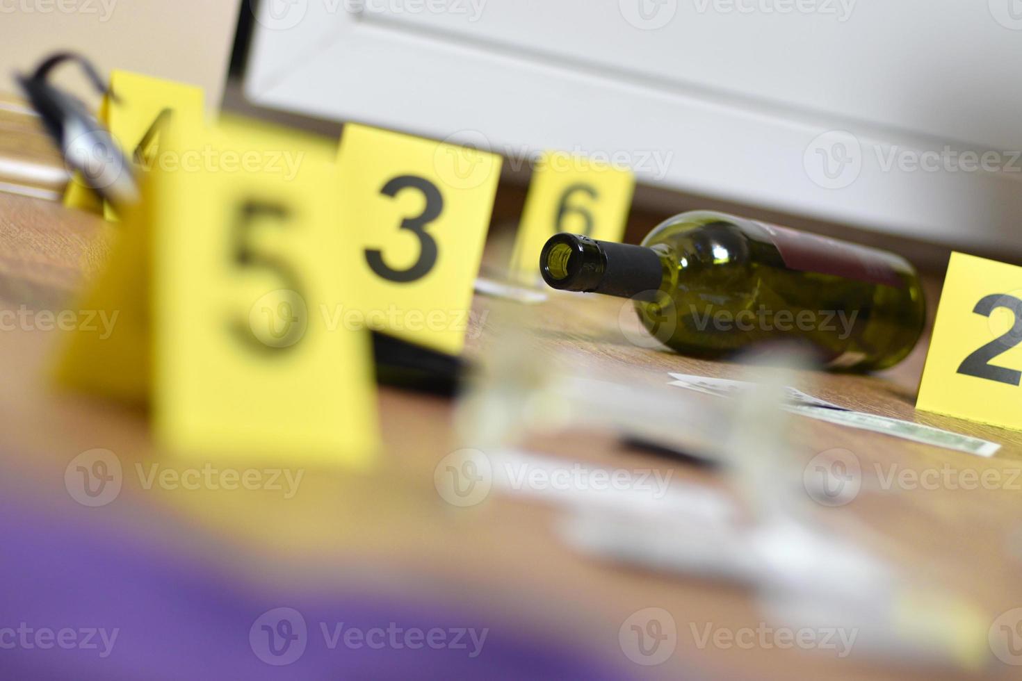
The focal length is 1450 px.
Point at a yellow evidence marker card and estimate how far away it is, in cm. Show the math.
Pixel: (256, 304)
Endpoints: (228, 124), (277, 457)
Size in pixels = √((277 - 228)² + (457 - 124)²) = 337 px
True size ≈ 13.2 cm
Distance from the camera = focal length · true size / size in pixels = 1450 · 13.2 / 337 = 56.8 cm
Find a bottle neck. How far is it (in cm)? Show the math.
Pixel: (600, 267)
Endpoints: (539, 258), (662, 276)
Size in pixels = √((662 - 539)² + (276 - 258)²) = 124 px
True size ≈ 8.1 cm
Distance from the camera = focal length · true size / size in pixels = 1450 · 8.1 / 124 = 94.7 cm
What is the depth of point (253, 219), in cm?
58.1
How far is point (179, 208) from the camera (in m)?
0.57
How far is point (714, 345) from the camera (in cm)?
110.3
